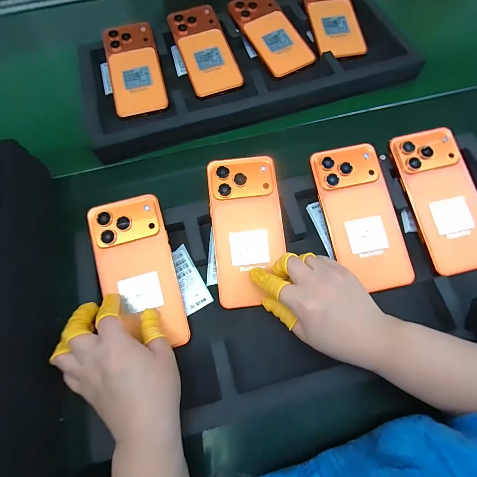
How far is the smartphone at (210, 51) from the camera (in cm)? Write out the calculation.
Opposite edges: (189, 8), (221, 92)
Real size across the line of sight ≈ 13.8 cm
Apparent size = √((221 - 189)² + (92 - 8)²) = 90 px
Focal length ≈ 280 px
Distance from the camera = focal length · real size / apparent size = 280 · 13.8 / 90 = 42.9 cm
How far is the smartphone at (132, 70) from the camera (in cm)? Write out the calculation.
Opposite edges: (125, 25), (144, 114)
Real size across the line of sight ≈ 13.7 cm
Apparent size = √((144 - 125)² + (114 - 25)²) = 91 px
Distance from the camera = focal length · real size / apparent size = 280 · 13.7 / 91 = 42.2 cm
